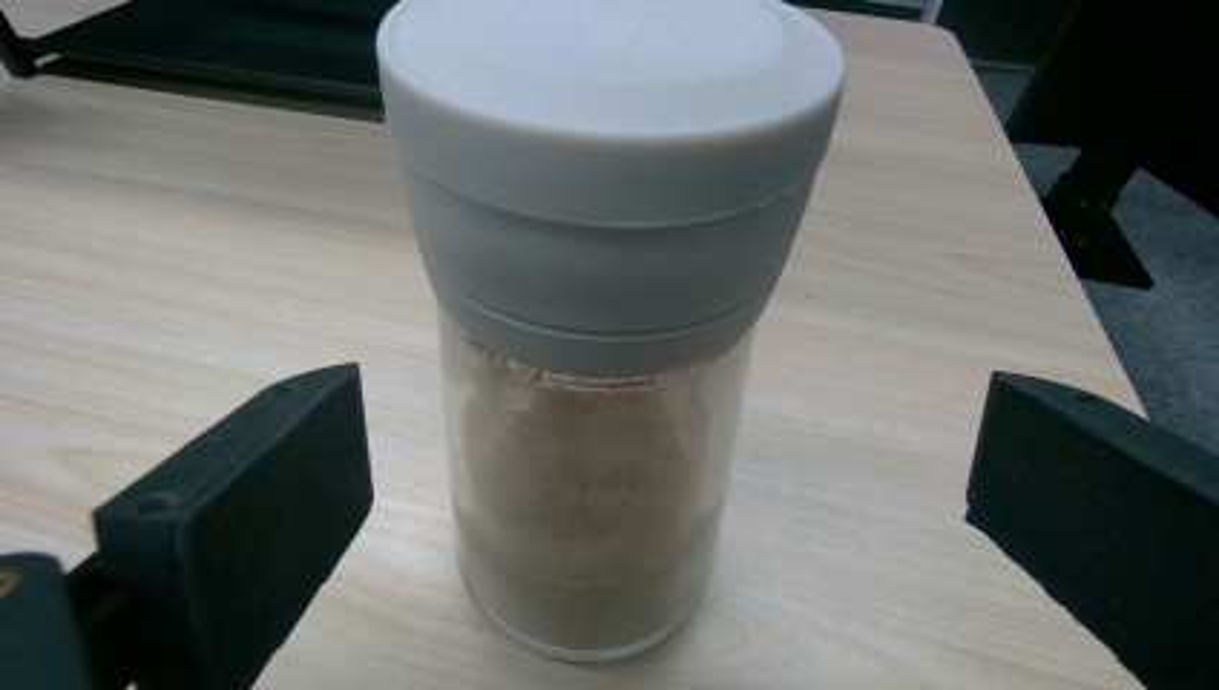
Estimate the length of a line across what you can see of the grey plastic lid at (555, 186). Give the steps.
Actual span ≈ 6.5 cm
Endpoints: (406, 186), (809, 186)
Apparent span = 809 − 406 = 403 px
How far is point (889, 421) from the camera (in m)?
0.27
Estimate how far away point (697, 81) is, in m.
0.09
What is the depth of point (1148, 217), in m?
1.86
